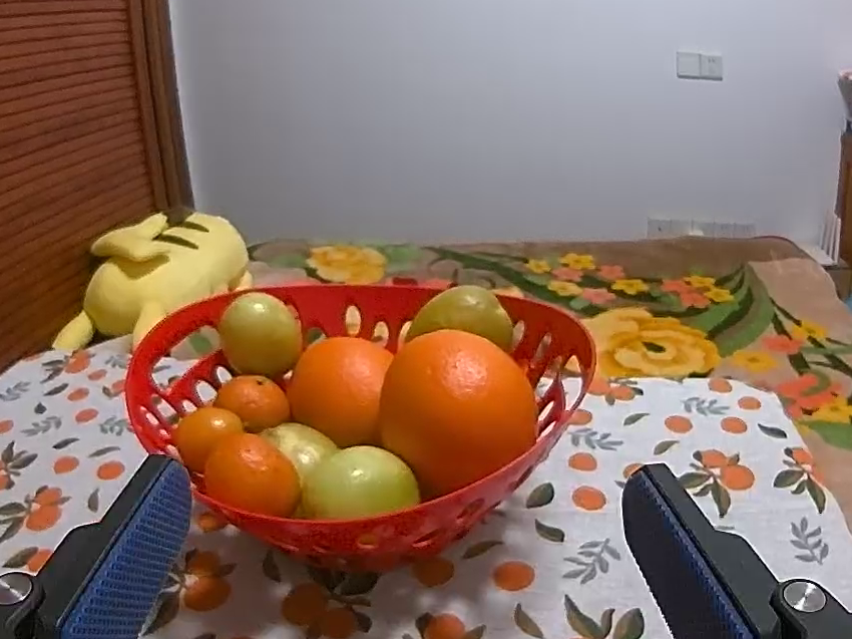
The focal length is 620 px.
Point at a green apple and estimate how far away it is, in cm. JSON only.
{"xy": [364, 478], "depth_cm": 26.3}
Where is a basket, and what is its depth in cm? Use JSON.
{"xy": [553, 347], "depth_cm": 34.5}
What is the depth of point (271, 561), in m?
0.312
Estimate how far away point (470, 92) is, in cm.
209.9
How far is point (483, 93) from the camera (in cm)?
209.1
